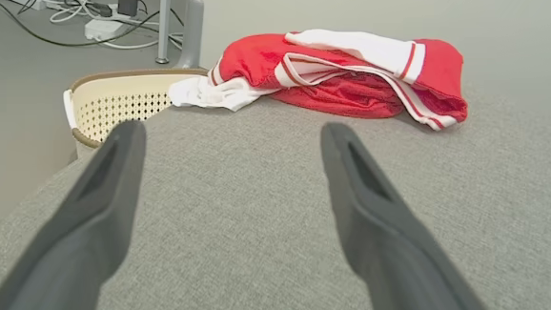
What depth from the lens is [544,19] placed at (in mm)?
712

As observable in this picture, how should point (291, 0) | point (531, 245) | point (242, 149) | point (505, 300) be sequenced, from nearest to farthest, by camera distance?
point (505, 300)
point (531, 245)
point (242, 149)
point (291, 0)

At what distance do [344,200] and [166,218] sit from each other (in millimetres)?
216

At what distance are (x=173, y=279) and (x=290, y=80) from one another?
205 mm

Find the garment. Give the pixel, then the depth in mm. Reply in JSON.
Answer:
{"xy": [341, 72], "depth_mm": 411}

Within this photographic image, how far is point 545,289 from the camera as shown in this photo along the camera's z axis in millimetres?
273

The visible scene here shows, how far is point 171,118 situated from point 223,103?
4.6 centimetres

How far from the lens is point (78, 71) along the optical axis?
3.930 feet

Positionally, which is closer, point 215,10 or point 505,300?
point 505,300

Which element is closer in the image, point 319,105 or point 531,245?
point 531,245

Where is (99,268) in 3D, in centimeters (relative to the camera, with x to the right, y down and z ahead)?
(-2.9, 1.8, 7.6)

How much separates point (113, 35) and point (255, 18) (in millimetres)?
613

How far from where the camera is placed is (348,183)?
8.9 centimetres

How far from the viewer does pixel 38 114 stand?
3.424ft

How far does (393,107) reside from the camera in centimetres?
40.7

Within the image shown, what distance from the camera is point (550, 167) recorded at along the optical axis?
377 millimetres

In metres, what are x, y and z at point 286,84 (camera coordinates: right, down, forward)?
(0.009, -0.061, 0.402)

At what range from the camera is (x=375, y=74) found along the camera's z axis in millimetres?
399
